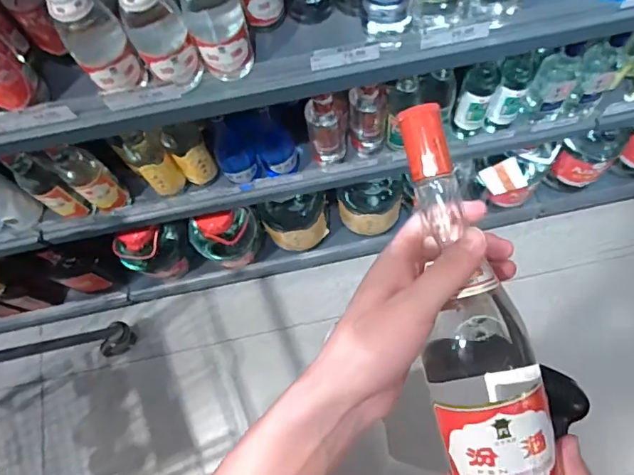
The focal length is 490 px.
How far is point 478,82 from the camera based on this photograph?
34.78 inches

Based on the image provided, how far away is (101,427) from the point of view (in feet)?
4.59

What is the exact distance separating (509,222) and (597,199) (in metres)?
0.26

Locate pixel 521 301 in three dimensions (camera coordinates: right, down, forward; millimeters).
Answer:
(624, 194, 1479)

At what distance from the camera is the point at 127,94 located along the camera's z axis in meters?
0.69

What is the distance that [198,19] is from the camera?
31.32 inches

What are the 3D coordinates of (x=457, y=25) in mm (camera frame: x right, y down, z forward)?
(198, -298, 688)

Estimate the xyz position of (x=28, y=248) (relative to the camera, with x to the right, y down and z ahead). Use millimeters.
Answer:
(-602, 23, 1063)

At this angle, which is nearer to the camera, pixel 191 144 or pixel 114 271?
pixel 191 144

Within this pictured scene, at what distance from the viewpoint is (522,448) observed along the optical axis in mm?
293

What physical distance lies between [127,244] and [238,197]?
32.0 cm

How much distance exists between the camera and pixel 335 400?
29.7 cm

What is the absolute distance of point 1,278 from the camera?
3.854 ft

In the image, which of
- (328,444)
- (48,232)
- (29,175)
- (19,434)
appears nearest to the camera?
(328,444)

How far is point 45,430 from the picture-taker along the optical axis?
55.00 inches

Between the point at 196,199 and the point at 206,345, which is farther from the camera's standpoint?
the point at 206,345

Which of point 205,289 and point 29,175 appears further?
point 205,289

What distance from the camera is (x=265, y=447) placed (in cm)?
31.4

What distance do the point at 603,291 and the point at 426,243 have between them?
1388mm

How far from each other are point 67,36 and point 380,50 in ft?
1.35

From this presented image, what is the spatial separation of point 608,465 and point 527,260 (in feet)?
2.10

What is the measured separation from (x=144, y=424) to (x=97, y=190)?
748 millimetres

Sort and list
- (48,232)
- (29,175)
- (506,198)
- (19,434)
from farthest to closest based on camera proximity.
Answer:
(19,434)
(506,198)
(48,232)
(29,175)
